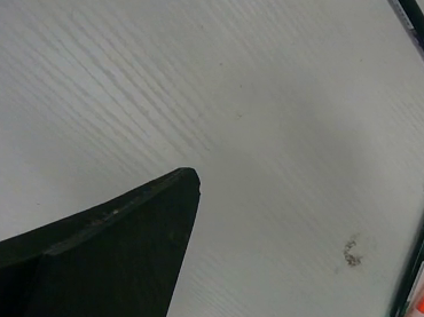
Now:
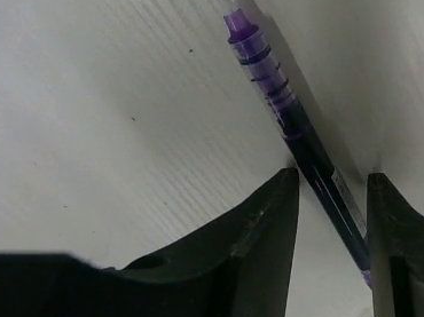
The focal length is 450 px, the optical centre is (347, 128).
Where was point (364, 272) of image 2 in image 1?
out of view
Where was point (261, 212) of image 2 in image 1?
on the gripper
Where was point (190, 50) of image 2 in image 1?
out of view
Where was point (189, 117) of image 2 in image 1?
out of view
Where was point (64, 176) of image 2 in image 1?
[222, 31]
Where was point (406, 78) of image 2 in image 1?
out of view
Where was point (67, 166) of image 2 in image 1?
[224, 21]
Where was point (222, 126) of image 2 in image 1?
out of view
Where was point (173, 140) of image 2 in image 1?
out of view
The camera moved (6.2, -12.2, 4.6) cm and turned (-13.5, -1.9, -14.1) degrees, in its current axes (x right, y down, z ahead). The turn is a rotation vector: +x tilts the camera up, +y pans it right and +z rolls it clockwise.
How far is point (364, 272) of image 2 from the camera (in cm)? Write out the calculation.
In image 1: out of view, so can't triangulate
Depth ~ 17.4 cm
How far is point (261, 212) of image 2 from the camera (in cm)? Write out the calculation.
In image 1: it moves with the camera, so can't triangulate
Depth ~ 10.3 cm
